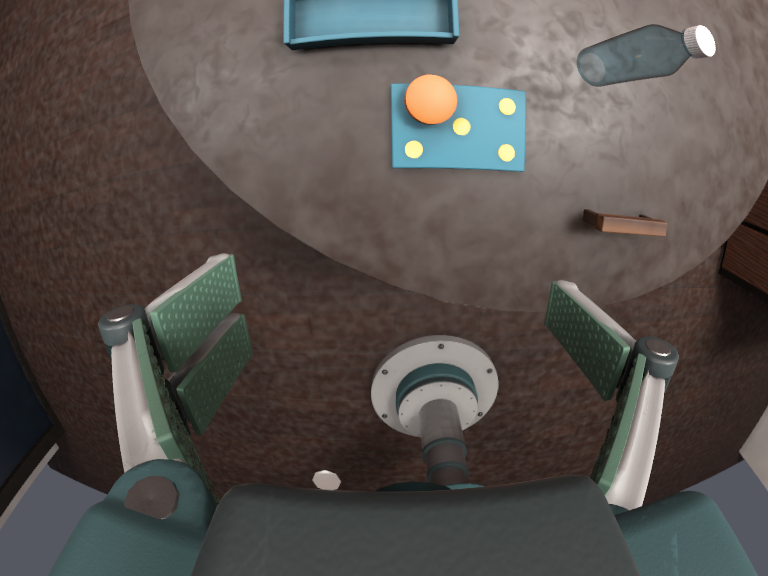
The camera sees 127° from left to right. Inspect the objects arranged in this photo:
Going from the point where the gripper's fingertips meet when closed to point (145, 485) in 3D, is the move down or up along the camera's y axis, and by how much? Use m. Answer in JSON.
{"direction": "down", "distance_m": 0.023}

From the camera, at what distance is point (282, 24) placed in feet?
1.041

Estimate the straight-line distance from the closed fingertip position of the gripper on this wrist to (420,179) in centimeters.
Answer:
26.1

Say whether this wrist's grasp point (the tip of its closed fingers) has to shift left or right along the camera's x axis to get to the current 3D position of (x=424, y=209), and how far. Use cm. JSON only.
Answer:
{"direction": "right", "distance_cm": 4.3}

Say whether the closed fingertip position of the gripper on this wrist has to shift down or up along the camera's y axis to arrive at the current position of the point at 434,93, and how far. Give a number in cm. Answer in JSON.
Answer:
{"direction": "up", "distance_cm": 21.6}

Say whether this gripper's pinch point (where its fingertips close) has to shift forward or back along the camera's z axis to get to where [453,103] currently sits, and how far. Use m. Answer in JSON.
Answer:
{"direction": "forward", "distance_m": 0.157}

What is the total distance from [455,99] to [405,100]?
0.178 ft

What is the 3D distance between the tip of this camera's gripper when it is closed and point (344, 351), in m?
1.277

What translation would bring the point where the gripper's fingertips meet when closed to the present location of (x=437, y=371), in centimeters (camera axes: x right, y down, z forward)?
(20.4, 31.8, 114.9)

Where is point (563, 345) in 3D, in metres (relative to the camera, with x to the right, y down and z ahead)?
(0.089, 0.029, 0.155)

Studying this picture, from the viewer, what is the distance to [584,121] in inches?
13.95

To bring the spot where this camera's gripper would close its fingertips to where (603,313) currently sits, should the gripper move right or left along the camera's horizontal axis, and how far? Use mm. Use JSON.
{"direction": "right", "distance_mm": 91}

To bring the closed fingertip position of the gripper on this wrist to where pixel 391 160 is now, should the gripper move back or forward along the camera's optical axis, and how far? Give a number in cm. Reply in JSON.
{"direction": "forward", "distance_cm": 21.1}

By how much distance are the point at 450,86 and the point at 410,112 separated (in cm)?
5.4

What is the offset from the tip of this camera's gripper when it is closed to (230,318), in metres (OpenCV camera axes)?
(-0.087, 0.007, -0.005)

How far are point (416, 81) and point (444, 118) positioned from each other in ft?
0.166

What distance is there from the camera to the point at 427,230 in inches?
16.53

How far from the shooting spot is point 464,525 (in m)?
0.019

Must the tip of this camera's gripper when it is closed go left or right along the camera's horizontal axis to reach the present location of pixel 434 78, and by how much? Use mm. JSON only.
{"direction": "right", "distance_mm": 48}

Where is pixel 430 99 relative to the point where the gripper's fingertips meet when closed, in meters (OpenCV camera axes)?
(0.043, -0.209, 0.153)
